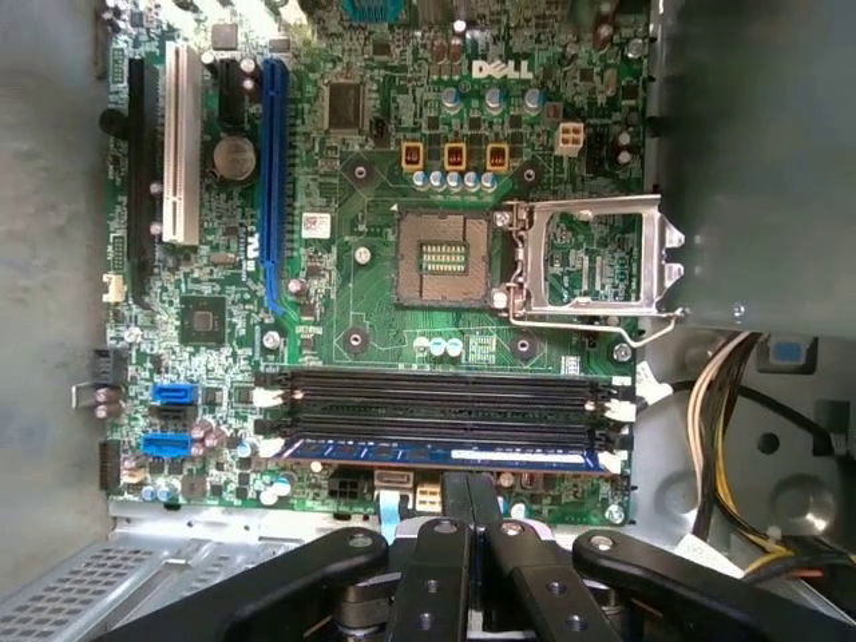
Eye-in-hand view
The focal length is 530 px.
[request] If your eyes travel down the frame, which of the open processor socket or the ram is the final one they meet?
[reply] the ram
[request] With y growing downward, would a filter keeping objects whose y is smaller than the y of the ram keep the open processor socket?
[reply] yes
